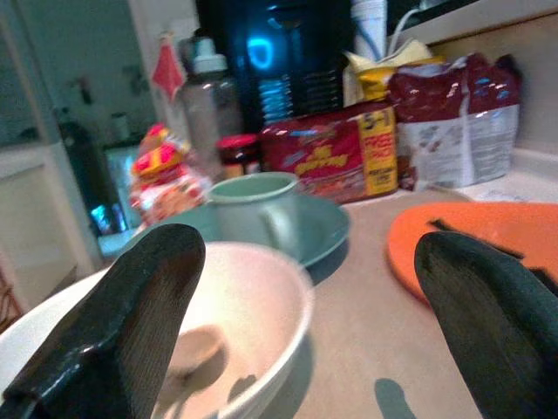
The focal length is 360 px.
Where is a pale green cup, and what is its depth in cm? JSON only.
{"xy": [255, 205], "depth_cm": 28.4}
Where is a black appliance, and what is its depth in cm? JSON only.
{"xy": [283, 47], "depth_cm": 60.7}
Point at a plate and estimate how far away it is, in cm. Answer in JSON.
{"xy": [324, 222], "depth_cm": 37.6}
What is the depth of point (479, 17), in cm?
47.4
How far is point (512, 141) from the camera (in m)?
0.474
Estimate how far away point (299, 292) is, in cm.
17.6
